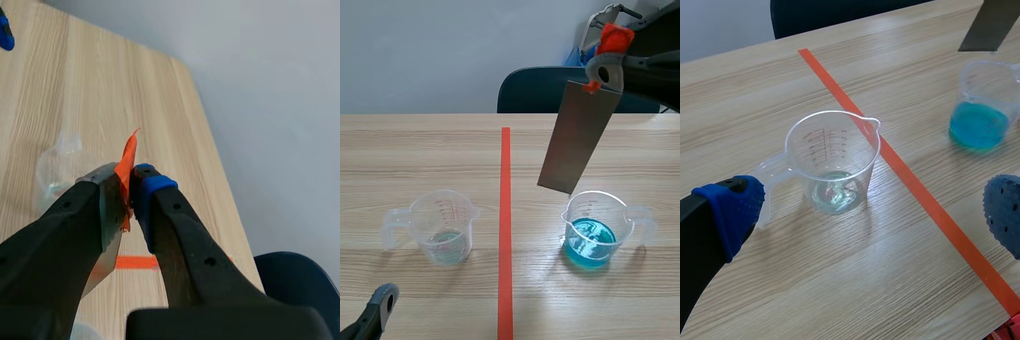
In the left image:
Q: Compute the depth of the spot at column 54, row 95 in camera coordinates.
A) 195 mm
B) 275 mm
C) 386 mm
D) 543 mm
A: D
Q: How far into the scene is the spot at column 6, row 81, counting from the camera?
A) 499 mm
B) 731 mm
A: A
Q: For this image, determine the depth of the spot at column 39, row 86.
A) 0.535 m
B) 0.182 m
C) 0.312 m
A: A
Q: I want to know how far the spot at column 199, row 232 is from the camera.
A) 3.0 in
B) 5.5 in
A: A
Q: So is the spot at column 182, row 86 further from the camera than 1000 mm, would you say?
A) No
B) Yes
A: A
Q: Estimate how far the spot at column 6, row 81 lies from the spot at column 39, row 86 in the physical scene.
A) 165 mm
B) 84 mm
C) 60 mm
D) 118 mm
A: C
